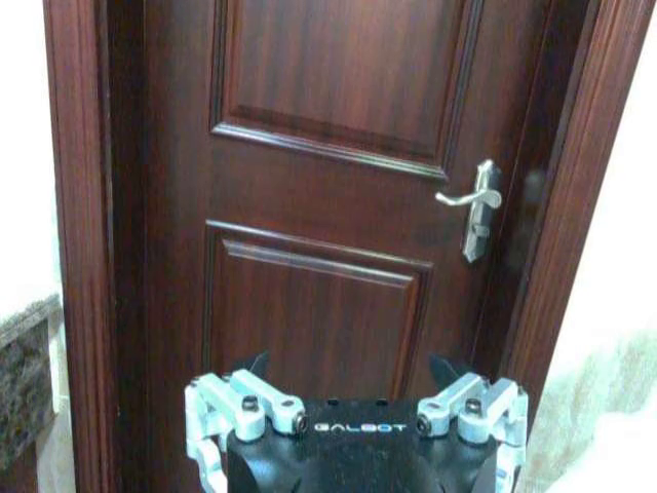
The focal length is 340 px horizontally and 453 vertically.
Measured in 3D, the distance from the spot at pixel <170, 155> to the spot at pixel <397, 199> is 427 mm.
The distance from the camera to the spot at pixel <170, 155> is 613 mm.
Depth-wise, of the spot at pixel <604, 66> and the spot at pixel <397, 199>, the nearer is the spot at pixel <604, 66>.
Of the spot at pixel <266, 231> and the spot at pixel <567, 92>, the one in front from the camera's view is the spot at pixel <567, 92>.
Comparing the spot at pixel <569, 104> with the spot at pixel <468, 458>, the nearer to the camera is the spot at pixel <468, 458>.
